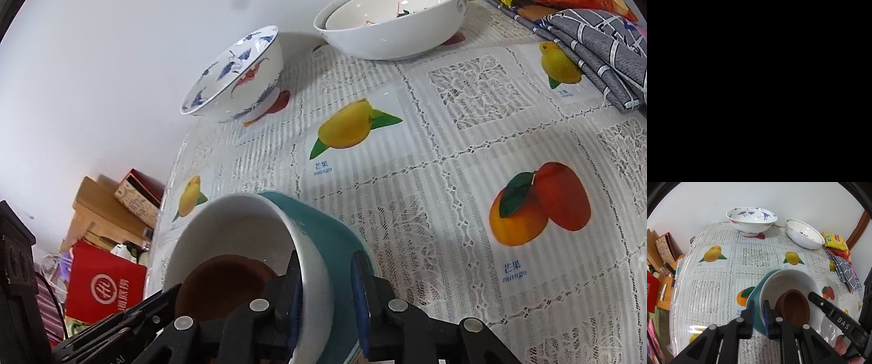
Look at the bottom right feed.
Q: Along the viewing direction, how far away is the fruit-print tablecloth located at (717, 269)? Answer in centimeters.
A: 20.6 centimetres.
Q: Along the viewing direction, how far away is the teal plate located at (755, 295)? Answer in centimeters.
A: 14.9 centimetres.
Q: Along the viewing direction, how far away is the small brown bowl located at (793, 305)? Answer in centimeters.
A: 12.6 centimetres.
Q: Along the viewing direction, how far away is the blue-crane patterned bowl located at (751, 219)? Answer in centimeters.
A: 33.0 centimetres.
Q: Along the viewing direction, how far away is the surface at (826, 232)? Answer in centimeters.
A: 40.4 centimetres.
